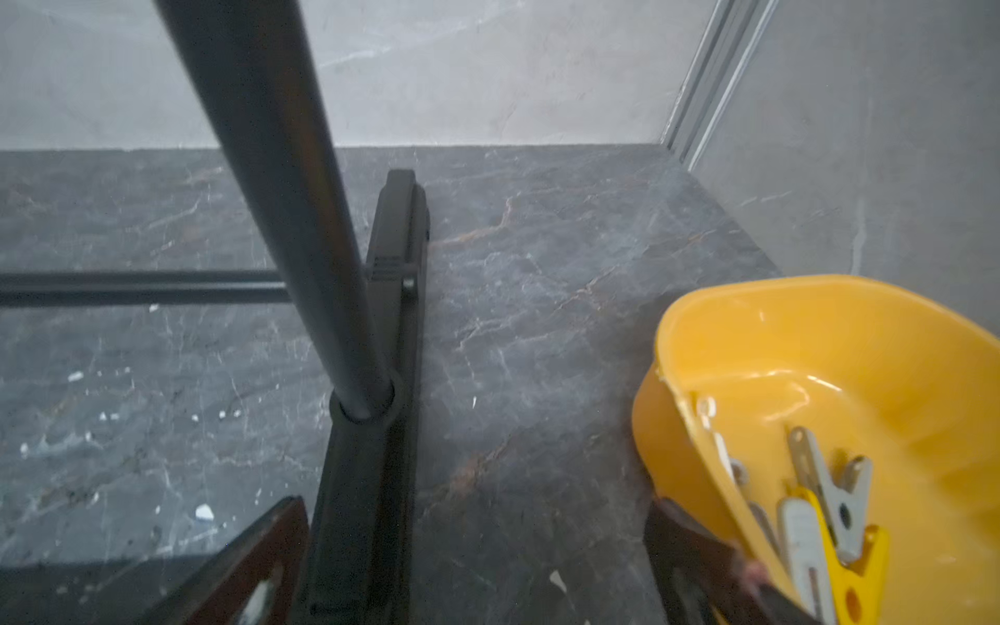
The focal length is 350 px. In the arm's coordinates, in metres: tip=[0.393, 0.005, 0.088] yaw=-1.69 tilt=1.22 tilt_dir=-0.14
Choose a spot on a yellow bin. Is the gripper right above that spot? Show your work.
Yellow bin: pixel (835, 354)
Spot straight below the gripper: (475, 569)
Offset right in the image ≈ 0.205 m
Offset up in the image ≈ 0.095 m
Image right, in the arm's axes = (cos(yaw), sin(yaw)) = (cos(-1.69), sin(-1.69)) = (-0.119, -0.993)
Image up, in the arm's axes = (-sin(yaw), cos(yaw)) = (0.993, -0.119)
Move = offset right × image right + offset up × image up = 0.205 × (-0.119, -0.993) + 0.095 × (0.993, -0.119) = (0.070, -0.215) m
Goal = tip + move = (0.393, 0.005) + (0.070, -0.215) = (0.463, -0.210) m
Length of the move = √(0.070² + (-0.215)²) = 0.226 m
Lined up (within 0.02 m)? 0.226 ≥ 0.02, so no
